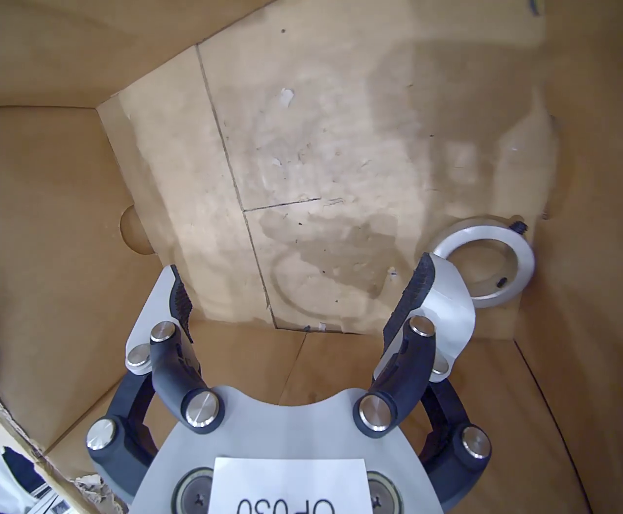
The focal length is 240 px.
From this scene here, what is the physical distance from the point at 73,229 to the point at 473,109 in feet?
0.890

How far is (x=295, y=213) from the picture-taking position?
164 millimetres

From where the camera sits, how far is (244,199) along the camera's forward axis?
0.172 m

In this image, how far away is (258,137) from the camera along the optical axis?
149mm

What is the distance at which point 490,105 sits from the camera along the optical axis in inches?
4.29

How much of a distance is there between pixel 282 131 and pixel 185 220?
11.6 centimetres

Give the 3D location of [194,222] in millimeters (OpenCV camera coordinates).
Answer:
(-103, -28, 195)

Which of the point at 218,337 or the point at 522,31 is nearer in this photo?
the point at 522,31

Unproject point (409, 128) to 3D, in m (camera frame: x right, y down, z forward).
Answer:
(0.051, -0.068, 0.123)

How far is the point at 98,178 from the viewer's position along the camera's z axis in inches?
6.98

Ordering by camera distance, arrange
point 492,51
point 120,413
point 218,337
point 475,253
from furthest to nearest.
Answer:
point 218,337 > point 475,253 > point 492,51 > point 120,413

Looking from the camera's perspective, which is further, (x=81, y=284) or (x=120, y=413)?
(x=81, y=284)

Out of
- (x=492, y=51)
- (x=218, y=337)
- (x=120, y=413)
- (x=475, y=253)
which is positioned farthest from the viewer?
(x=218, y=337)

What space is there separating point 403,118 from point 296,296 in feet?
0.471

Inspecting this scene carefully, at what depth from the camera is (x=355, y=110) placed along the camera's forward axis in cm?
12.7

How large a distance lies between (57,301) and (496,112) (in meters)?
0.294

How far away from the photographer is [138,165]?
0.186 metres

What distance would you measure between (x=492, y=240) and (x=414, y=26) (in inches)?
4.61

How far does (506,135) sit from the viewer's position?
0.367 ft

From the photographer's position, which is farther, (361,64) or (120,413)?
(361,64)

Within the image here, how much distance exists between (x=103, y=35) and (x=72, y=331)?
193mm

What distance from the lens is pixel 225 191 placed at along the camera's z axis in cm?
17.3

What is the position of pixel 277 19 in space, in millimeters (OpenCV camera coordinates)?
(-19, -129, 117)
